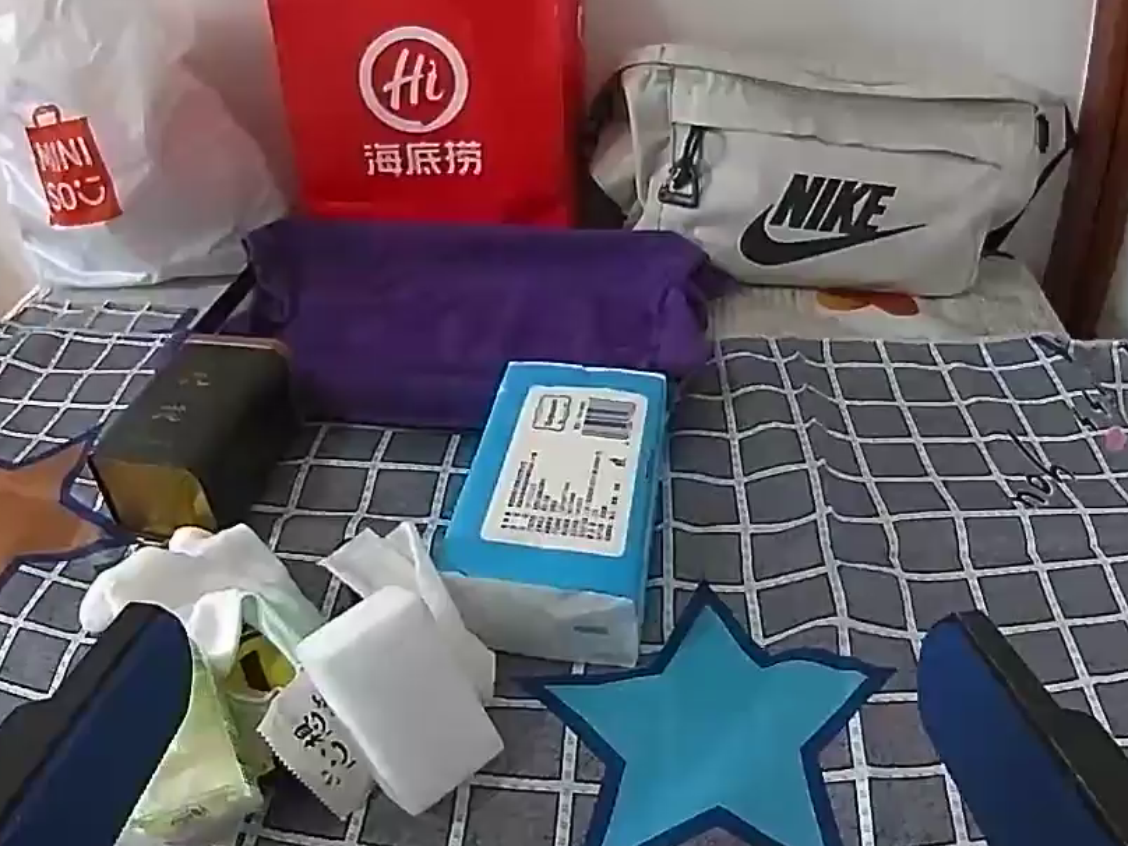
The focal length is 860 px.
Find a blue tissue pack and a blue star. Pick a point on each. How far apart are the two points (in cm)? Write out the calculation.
Blue tissue pack: pixel (549, 535), depth: about 37.5 cm
Blue star: pixel (712, 736), depth: about 34.2 cm
Gap in the image plane: about 11.0 cm
Depth gap = 37.5 - 34.2 = 3.3 cm
Total distance = sqrt(gap in the image plane^2 + depth gap^2) = sqrt(11.0^2 + 3.3^2) = 11.5 cm
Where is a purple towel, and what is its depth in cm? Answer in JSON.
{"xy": [401, 320], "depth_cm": 61.9}
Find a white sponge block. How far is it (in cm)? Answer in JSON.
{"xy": [379, 661], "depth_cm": 30.0}
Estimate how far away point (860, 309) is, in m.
0.632
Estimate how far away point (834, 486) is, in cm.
46.0
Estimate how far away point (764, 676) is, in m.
0.364
